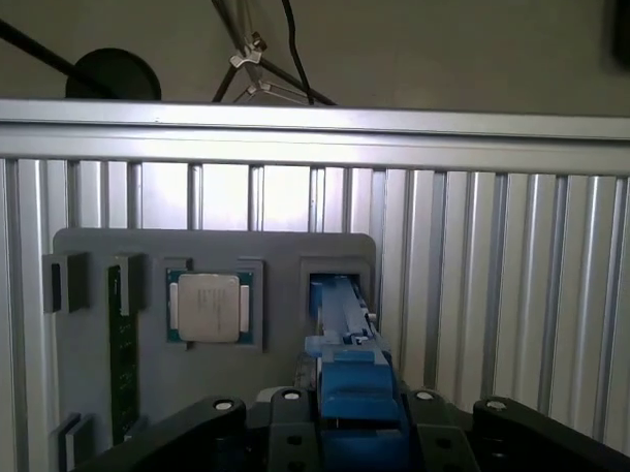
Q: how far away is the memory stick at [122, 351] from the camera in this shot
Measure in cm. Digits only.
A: 24.4
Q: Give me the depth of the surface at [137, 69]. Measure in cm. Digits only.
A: 101.7
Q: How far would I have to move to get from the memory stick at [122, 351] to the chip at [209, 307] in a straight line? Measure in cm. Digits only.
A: 6.0
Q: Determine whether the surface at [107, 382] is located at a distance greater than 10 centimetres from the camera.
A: yes
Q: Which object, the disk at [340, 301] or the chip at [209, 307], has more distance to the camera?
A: chip
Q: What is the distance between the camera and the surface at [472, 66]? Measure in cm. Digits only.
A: 106.8
